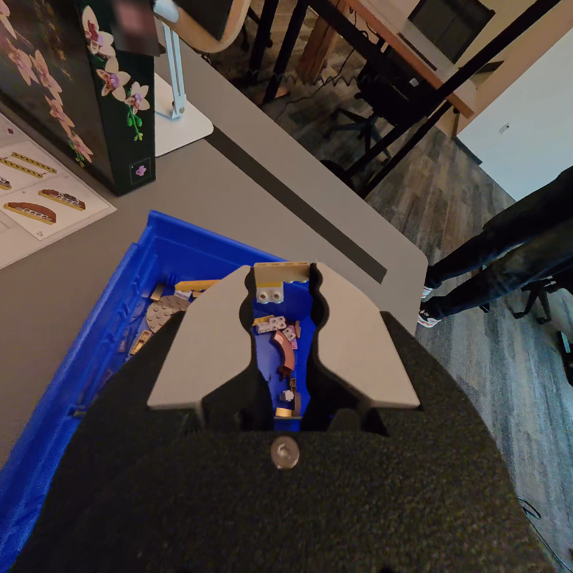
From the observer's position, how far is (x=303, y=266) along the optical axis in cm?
13.6

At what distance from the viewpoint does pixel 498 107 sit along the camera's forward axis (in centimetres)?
317.7

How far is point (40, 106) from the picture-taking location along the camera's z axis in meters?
0.249

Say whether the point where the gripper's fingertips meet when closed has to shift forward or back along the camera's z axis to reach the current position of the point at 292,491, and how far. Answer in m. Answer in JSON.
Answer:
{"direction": "back", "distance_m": 0.099}

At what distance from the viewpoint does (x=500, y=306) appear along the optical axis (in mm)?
2032

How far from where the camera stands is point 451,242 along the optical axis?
215.1cm

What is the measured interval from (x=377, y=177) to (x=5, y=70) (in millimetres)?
1899

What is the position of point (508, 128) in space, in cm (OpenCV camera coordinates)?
(298.2, -211.4, 322.2)

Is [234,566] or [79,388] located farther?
[79,388]

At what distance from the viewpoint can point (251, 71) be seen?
175.6 cm

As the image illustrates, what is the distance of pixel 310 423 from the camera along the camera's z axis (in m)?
0.247

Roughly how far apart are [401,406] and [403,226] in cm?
212.5

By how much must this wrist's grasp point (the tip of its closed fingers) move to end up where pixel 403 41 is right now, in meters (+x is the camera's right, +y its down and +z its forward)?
(0.557, -1.155, 1.000)

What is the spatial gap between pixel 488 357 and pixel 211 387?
2169 millimetres

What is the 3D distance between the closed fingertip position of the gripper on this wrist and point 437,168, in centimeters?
351.4

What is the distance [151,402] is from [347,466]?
1.94 inches

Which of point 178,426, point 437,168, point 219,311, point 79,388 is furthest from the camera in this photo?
point 437,168

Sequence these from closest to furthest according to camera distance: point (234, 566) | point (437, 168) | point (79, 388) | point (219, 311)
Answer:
point (234, 566) → point (219, 311) → point (79, 388) → point (437, 168)

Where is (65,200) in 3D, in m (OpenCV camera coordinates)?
(-0.249, -0.098, 0.271)

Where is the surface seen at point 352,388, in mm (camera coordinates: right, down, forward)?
(18, 28, 65)

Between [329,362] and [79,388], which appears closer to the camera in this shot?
[329,362]

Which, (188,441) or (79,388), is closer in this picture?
(188,441)

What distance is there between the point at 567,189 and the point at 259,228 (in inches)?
50.25

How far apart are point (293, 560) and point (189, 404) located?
0.038 metres

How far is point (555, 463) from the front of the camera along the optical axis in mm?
1465

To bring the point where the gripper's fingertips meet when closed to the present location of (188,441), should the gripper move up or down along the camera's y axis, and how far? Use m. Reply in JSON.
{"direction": "down", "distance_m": 0.043}

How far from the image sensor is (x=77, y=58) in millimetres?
185
